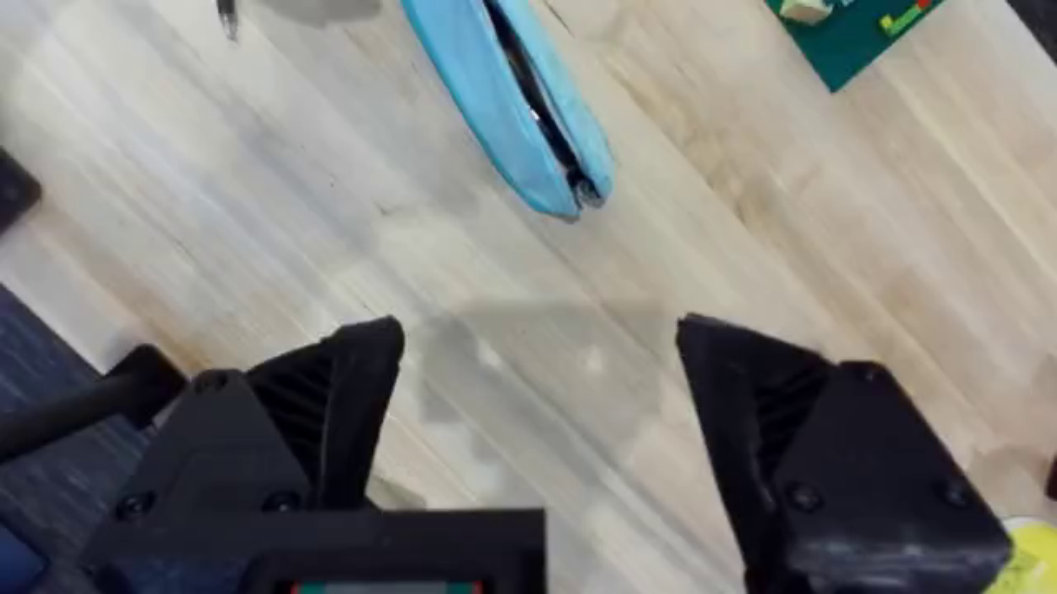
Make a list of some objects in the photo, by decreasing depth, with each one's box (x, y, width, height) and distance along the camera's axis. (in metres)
- black plastic object: [0, 345, 187, 119]; 0.442 m
- black plastic object: [0, 148, 41, 85]; 0.437 m
- light blue pencil case: [403, 0, 211, 219]; 0.407 m

